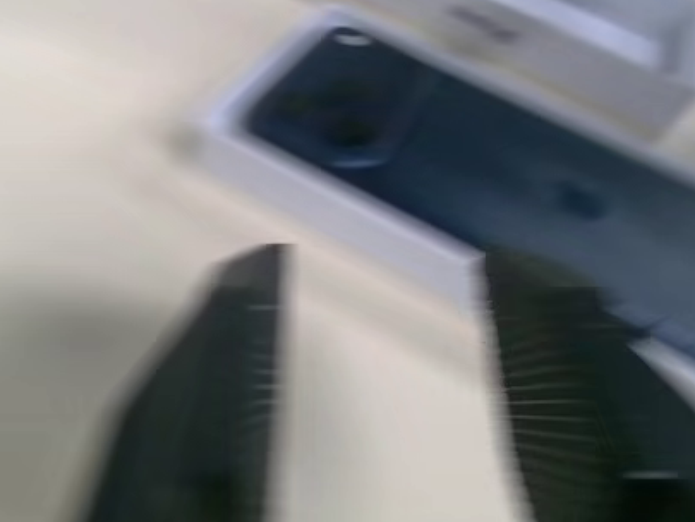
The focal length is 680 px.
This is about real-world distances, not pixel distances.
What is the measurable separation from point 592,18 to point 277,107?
0.673 ft

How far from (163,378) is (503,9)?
0.821ft

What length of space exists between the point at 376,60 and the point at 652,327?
0.380 feet

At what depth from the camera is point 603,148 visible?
0.224 meters

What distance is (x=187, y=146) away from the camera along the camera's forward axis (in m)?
0.199

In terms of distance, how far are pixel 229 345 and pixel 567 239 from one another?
14.0 cm

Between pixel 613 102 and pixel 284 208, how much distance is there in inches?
6.31

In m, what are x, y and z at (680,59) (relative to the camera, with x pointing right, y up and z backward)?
(0.149, 0.091, -0.301)

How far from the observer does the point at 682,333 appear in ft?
0.593

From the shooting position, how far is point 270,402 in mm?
74

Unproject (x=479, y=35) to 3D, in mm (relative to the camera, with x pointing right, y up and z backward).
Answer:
(56, 96, -284)

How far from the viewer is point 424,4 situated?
0.935 feet

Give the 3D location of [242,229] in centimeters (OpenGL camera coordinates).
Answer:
(-2.9, 0.9, -18.6)

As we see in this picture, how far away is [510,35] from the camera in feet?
0.927

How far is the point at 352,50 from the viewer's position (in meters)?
0.221

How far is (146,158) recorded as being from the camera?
19.3cm

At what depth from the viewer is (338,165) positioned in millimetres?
186

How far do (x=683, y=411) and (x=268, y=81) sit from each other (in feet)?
0.506
